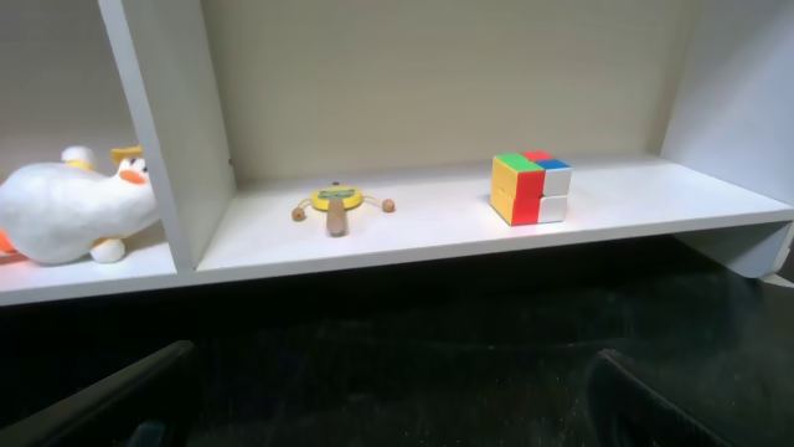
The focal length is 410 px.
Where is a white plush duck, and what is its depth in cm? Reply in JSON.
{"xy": [67, 214], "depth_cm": 30.0}
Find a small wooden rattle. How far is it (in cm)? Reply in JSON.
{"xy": [335, 206], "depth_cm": 38.2}
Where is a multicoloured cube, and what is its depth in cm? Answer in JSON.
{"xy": [531, 188], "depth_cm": 33.7}
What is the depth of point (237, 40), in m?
0.410
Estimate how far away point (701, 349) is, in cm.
33.7
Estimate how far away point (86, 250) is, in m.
0.318
